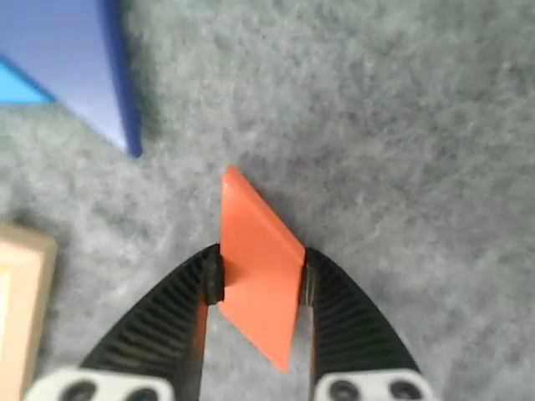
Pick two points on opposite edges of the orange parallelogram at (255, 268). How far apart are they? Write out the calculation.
Actual span ~ 2.5 cm
Opposite edges: (225, 268), (302, 269)
Span in the image = sqrt((302 - 225)**2 + (269 - 268)**2) = 77 px
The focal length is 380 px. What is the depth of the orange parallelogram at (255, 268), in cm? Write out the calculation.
Distance from the camera = focal length * actual span / span in the image = 380 * 2.5 / 77 = 12.3 cm
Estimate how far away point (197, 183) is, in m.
0.12
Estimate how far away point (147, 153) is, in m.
0.11
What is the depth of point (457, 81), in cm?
10.0
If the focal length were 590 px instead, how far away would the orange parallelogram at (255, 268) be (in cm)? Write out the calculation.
Distance from the camera = focal length * actual span / span in the image = 590 * 2.5 / 77 = 19.2 cm
